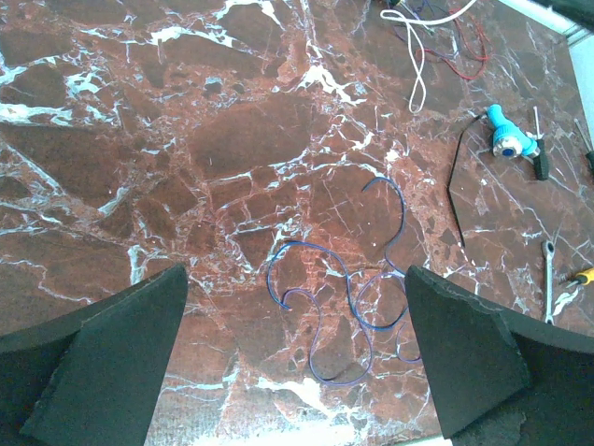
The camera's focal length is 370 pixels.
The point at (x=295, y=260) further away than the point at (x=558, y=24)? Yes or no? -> No.
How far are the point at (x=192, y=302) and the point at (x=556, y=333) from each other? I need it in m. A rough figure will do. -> 0.28
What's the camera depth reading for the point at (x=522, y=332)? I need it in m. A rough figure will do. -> 0.08
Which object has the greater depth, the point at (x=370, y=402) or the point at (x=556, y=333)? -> point at (x=370, y=402)
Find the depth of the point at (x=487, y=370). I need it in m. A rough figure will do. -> 0.09
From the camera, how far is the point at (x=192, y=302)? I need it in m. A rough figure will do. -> 0.31
